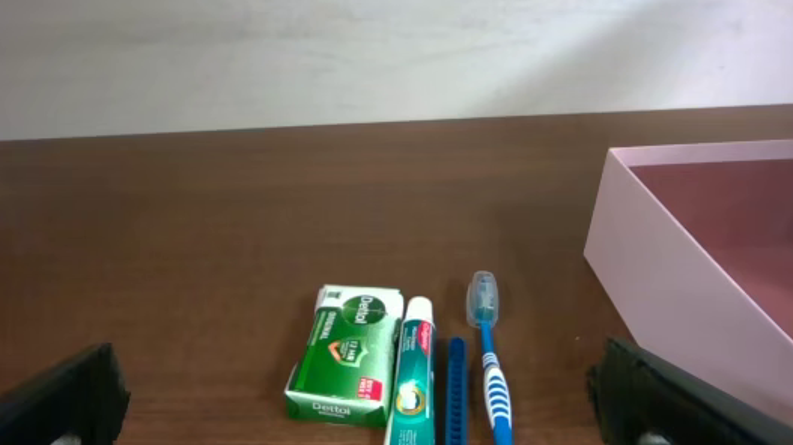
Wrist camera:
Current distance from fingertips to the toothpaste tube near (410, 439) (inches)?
I estimate 7.1 in.
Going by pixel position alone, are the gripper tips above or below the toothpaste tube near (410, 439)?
In the image, the gripper tips are above the toothpaste tube near (410, 439).
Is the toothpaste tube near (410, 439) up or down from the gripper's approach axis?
In the tool frame, pointing straight at the toothpaste tube near (410, 439) requires the gripper to move down.
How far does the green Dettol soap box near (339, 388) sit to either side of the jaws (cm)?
It comes to 1.2 cm left.
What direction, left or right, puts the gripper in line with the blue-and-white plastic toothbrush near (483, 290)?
Easy: right.
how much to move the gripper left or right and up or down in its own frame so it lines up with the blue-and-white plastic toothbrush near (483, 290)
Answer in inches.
The gripper should go 3.2 in right and 5.1 in down.
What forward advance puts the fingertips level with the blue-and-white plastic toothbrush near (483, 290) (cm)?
Estimated 19.3 cm.
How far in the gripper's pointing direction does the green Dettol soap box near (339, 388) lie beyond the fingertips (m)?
About 0.118 m along the axis.
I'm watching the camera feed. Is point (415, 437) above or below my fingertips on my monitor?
In the camera image, point (415, 437) is below the fingertips.
